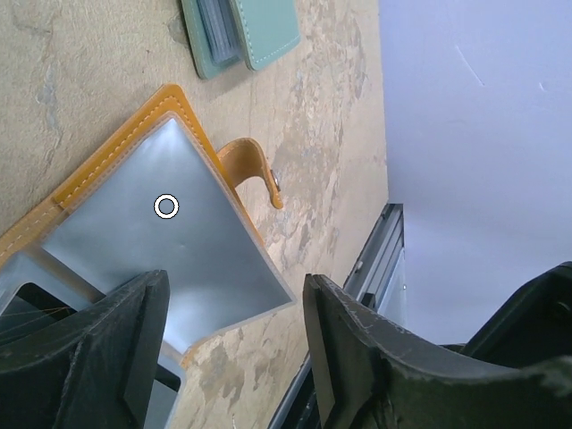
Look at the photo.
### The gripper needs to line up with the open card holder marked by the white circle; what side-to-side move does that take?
0.025 m left.

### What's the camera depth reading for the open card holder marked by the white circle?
About 0.141 m.

